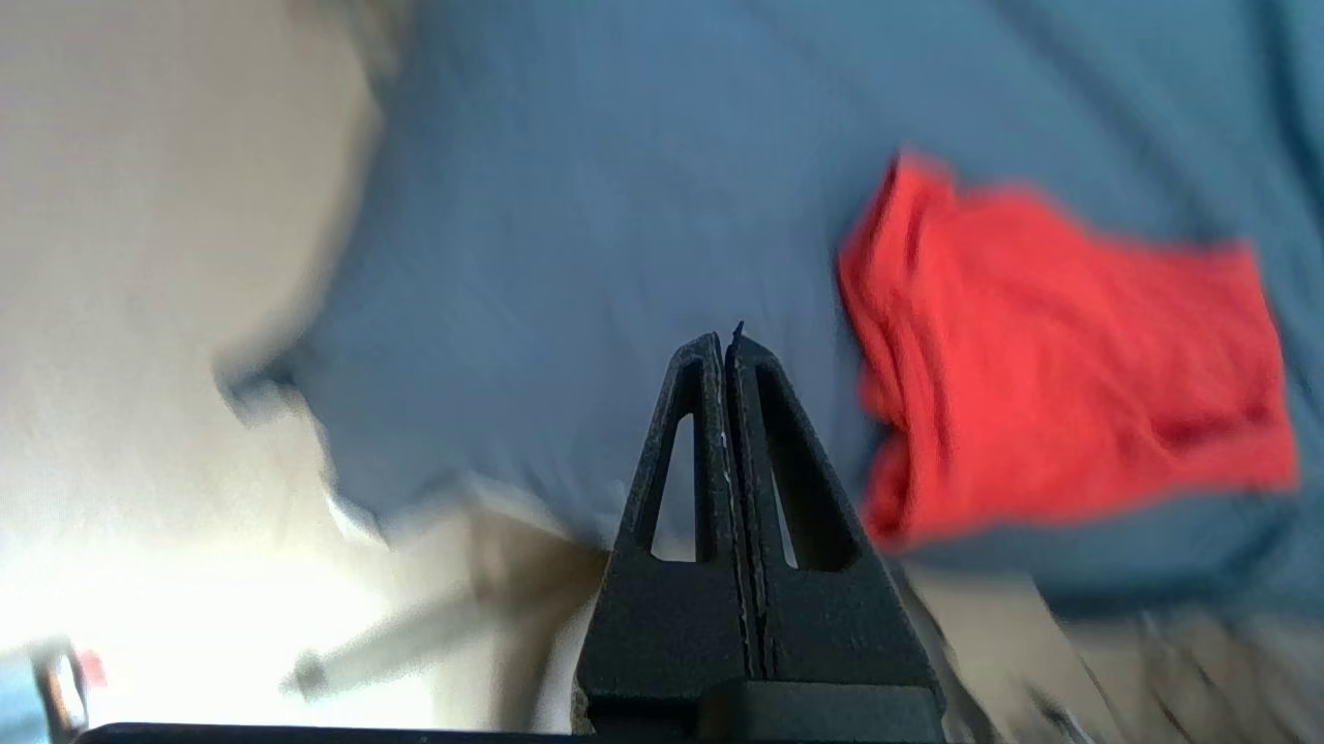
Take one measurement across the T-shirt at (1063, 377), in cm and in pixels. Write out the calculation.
Physical size ≈ 19.7 cm
Edges: (1038, 194), (1084, 520)
Apparent size = √((1084 - 1038)² + (520 - 194)²) = 329 px
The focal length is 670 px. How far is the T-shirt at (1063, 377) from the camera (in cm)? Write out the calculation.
Distance = focal length × physical size / apparent size = 670 × 19.7 / 329 = 40.1 cm
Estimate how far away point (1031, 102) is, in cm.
44.2
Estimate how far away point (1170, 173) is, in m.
0.47
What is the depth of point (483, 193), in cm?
30.2
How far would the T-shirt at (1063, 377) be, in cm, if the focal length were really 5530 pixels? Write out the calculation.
Distance = focal length × physical size / apparent size = 5530 × 19.7 / 329 = 331.1 cm
